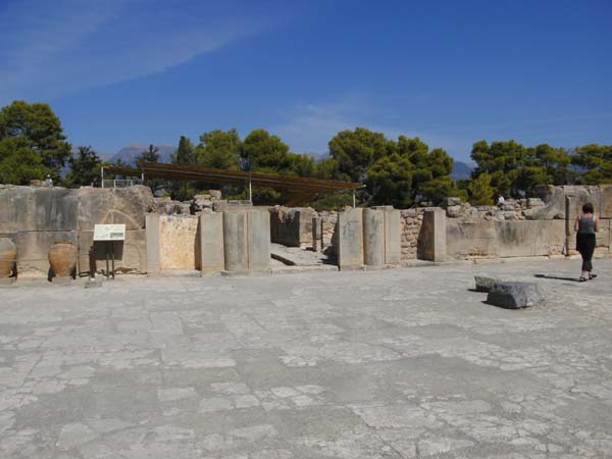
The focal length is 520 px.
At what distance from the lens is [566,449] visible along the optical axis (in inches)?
115

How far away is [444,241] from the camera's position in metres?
12.7

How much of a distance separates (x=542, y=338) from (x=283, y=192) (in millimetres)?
30789

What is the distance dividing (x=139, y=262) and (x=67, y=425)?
7748 mm

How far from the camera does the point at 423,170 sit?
38438 mm

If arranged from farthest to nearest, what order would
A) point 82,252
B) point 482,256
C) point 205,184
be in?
point 205,184 → point 482,256 → point 82,252

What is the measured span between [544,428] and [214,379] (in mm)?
2457

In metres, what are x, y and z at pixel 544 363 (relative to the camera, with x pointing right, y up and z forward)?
(2.10, -1.18, 4.54)

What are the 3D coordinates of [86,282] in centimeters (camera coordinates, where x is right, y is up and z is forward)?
(-430, -103, 1007)

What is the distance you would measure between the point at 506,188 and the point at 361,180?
11.0 meters

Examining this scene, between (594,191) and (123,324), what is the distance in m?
12.7

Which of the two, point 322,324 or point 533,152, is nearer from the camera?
point 322,324

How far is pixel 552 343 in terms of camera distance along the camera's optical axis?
5219 millimetres

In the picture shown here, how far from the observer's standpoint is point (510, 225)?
523 inches

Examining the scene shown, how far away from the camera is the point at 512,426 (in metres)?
3.22

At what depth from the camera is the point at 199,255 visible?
38.2 ft

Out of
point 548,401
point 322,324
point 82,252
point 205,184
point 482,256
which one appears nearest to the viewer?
point 548,401

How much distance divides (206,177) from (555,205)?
59.7 ft

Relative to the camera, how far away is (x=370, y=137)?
144 ft

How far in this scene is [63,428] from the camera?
3.28 m

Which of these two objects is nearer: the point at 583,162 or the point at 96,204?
the point at 96,204

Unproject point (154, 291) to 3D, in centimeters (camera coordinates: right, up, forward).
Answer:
(-265, -108, 901)

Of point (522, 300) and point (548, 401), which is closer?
point (548, 401)
